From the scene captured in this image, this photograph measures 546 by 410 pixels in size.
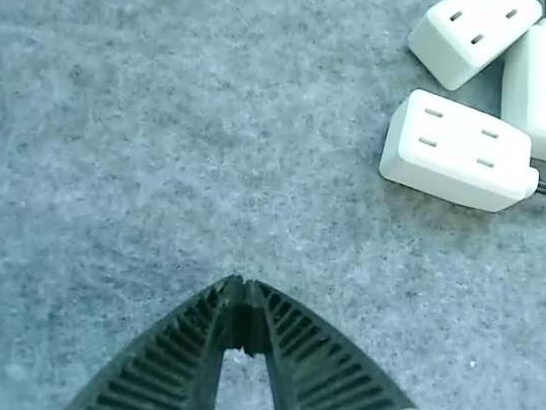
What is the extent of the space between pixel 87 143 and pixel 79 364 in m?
0.077

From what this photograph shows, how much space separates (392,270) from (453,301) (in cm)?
2.6

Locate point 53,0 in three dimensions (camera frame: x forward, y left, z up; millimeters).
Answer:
(179, 86, 80)

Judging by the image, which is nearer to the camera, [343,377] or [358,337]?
[343,377]

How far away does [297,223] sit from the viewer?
0.173 meters

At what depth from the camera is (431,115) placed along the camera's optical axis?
0.172 meters

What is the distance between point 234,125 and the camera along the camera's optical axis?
0.178 metres

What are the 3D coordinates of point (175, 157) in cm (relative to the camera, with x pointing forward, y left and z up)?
(17.2, 3.7, 1.8)

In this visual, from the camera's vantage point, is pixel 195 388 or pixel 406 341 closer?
pixel 195 388

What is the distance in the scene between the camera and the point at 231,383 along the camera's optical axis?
6.13 inches

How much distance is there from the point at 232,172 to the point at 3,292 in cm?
8.8

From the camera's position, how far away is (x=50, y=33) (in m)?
0.177

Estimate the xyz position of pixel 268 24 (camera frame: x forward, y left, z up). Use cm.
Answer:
(19.1, 0.2, 7.6)

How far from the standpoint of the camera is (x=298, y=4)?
0.196m

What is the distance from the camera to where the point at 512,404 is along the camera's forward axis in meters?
0.166

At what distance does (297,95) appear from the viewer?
18.6cm

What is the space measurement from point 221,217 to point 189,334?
68 mm

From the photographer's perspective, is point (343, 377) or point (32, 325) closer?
point (343, 377)

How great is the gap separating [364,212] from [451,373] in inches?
2.64

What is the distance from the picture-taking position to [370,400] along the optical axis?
0.280 ft

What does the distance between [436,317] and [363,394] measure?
0.095 m
